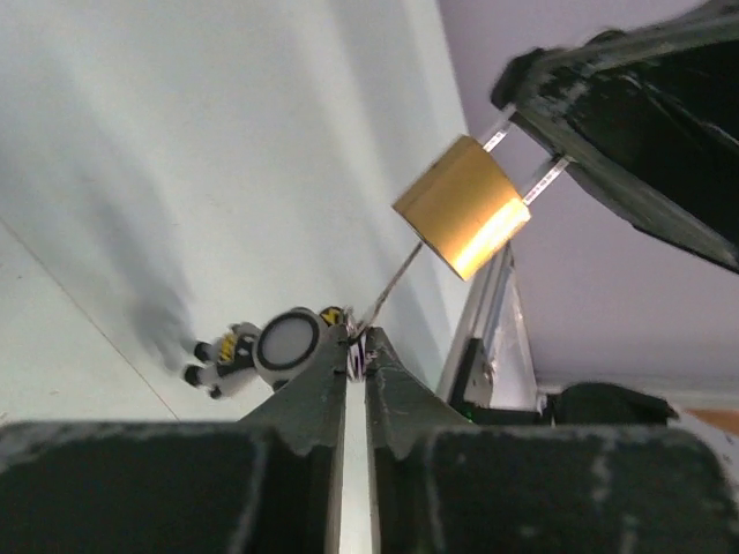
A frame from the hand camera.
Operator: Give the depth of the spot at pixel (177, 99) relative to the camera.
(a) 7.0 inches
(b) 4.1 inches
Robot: (a)
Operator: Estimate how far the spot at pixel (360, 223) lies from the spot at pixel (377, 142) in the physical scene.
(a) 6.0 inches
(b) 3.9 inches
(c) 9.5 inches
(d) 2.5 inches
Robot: (d)
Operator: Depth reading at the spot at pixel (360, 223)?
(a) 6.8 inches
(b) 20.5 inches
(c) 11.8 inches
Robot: (c)
